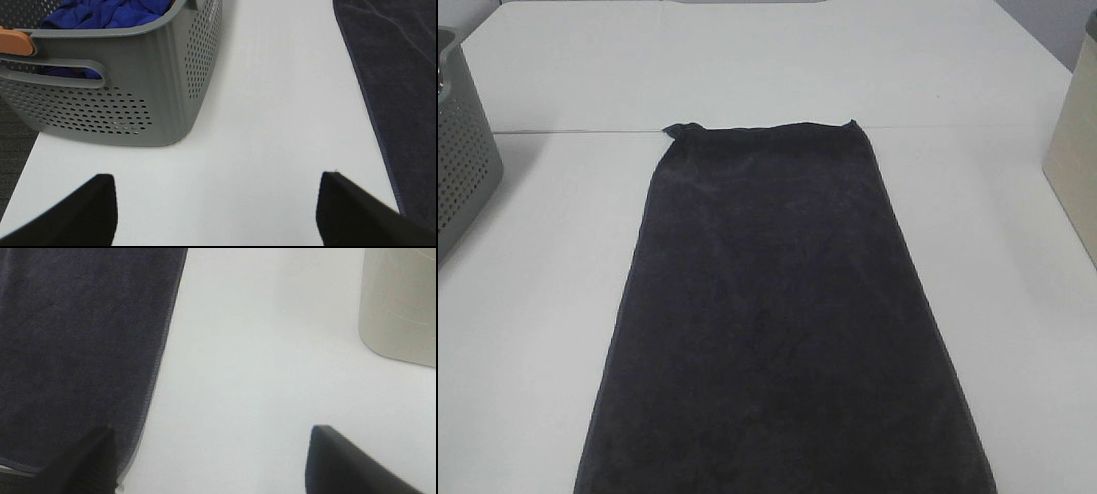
gripper aim correction toward the beige bin near (416, 270) (inches; use signs: + is right and down): [6, -1]
the beige bin near (416, 270) z distance from camera (inches): 12
